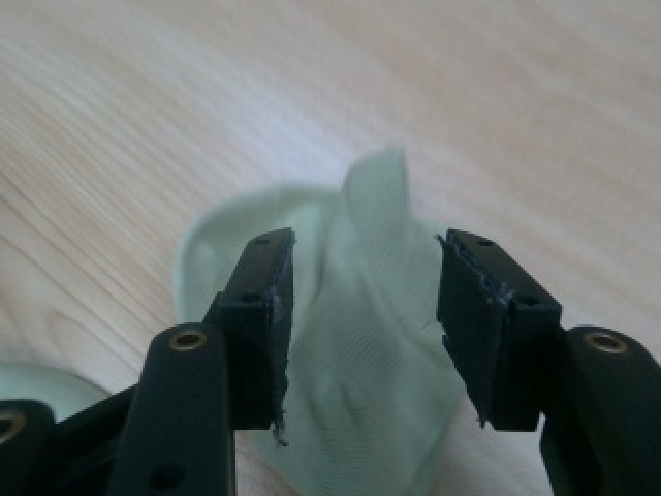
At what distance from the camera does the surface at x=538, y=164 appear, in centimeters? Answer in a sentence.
The surface at x=538, y=164 is at a depth of 16.3cm.
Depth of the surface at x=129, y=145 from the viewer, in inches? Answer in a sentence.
From where the picture was taken, the surface at x=129, y=145 is about 6.3in away.
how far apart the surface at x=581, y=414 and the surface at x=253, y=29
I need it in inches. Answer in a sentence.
The Euclidean distance from the surface at x=581, y=414 to the surface at x=253, y=29 measures 7.2in.
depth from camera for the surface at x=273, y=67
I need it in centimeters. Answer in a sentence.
Looking through the camera, the surface at x=273, y=67 is about 17.8cm away.
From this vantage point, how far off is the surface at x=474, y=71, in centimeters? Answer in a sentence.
Along the camera's viewing axis, the surface at x=474, y=71 is 18.1cm out.
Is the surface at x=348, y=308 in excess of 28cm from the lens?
nope
